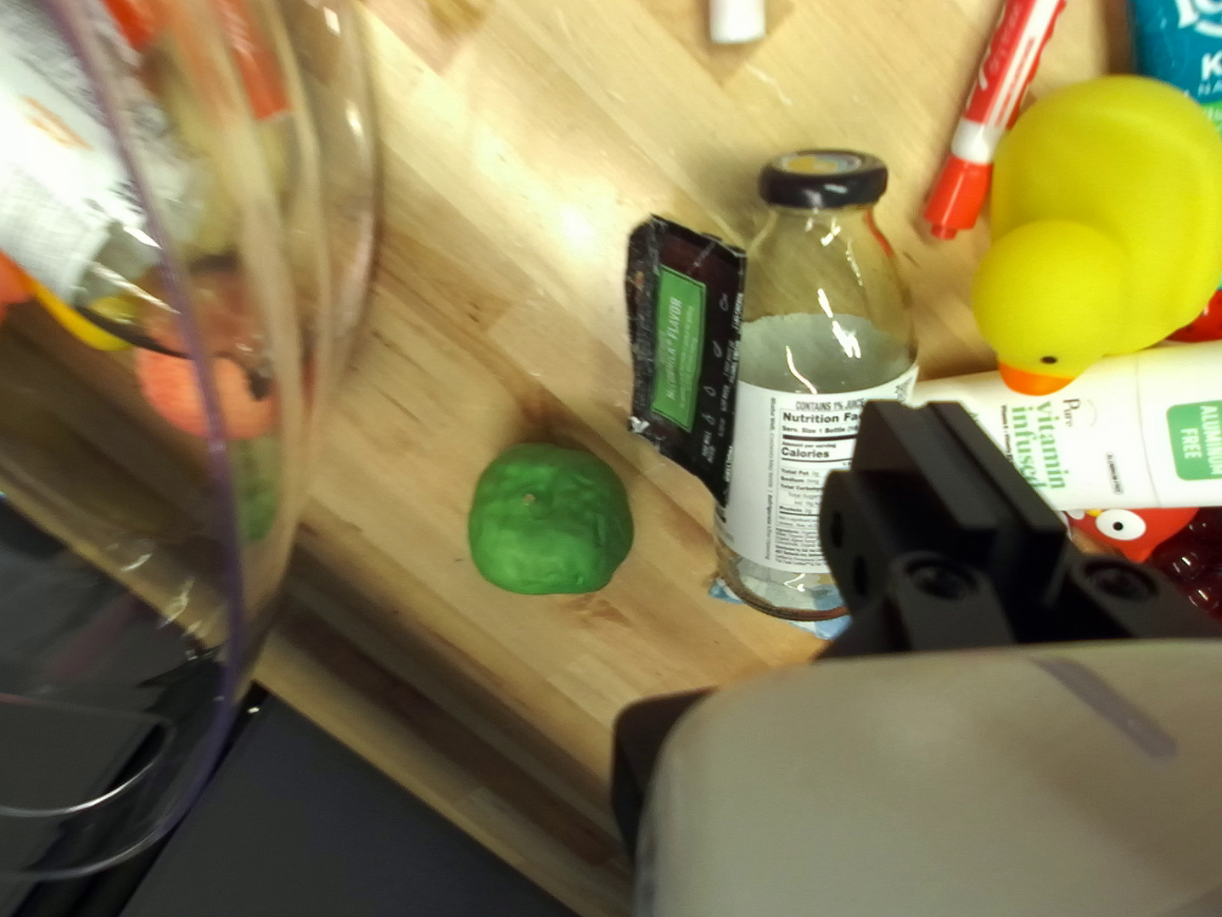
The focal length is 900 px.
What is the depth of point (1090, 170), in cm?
27.6
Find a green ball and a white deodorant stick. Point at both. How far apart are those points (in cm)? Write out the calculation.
Green ball: pixel (549, 516), depth ≈ 37.8 cm
White deodorant stick: pixel (1135, 441), depth ≈ 30.4 cm
Gap across the image ≈ 20.0 cm
Depth gap = 37.8 - 30.4 = 7.4 cm
Straight-line distance = sqrt(gap across the image^2 + depth gap^2) = sqrt(20.0^2 + 7.4^2) = 21.3 cm
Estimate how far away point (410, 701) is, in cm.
54.9
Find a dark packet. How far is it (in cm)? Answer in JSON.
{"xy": [684, 344], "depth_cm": 33.7}
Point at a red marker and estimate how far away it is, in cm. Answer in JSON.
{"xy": [989, 115], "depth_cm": 30.1}
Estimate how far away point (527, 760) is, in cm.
55.5
